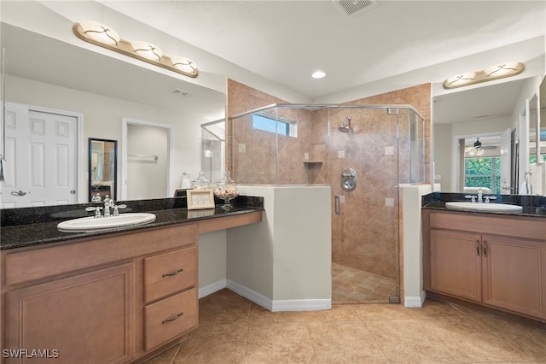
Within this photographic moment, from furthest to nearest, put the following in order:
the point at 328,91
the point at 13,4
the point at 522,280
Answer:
the point at 328,91 > the point at 522,280 > the point at 13,4

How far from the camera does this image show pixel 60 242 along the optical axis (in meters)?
1.09

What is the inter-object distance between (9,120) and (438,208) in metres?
3.21

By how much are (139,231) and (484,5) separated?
280cm

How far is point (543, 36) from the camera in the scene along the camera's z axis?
208 cm

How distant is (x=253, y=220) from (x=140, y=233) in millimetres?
930

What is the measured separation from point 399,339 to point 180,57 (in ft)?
9.34

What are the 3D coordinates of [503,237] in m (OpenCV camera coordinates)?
(1.82, 0.43, 1.90)

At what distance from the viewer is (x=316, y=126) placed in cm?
277

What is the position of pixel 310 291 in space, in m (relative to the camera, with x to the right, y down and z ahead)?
(0.32, 0.96, 2.09)

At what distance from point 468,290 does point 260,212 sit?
189cm

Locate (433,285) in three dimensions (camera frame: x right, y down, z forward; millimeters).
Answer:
(1482, 955, 2211)

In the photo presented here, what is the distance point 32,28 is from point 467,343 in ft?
11.3

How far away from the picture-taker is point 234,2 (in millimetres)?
1739

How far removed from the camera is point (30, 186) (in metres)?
1.46

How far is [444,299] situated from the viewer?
2191 millimetres

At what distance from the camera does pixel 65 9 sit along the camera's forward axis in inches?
62.6

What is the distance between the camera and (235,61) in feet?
8.50

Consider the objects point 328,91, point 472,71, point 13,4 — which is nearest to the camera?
point 13,4

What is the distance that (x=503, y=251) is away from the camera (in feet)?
6.22

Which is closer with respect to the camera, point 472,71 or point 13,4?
point 13,4

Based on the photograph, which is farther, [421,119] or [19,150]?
[421,119]

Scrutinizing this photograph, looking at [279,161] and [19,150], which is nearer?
[19,150]
